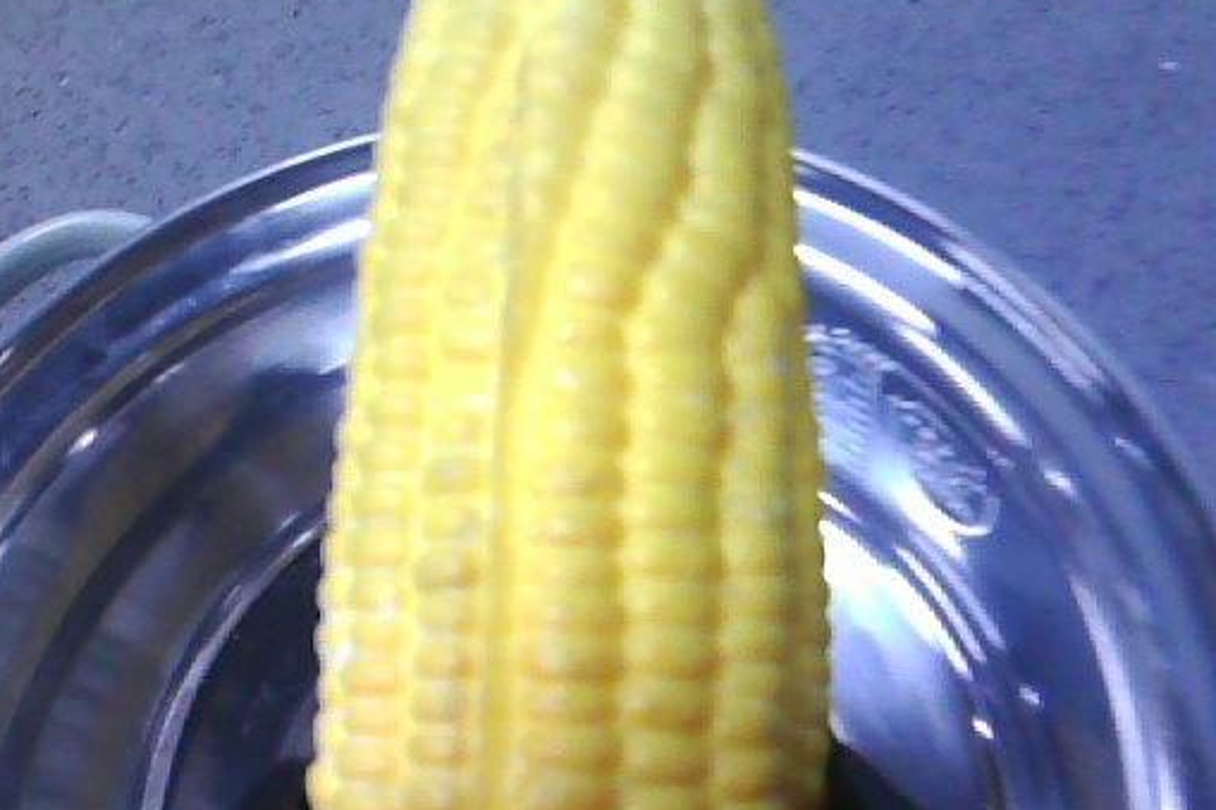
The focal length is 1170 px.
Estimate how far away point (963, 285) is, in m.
0.19
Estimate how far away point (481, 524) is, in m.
0.09
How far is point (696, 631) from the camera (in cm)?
8.4
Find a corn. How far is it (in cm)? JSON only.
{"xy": [564, 784], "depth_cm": 7.8}
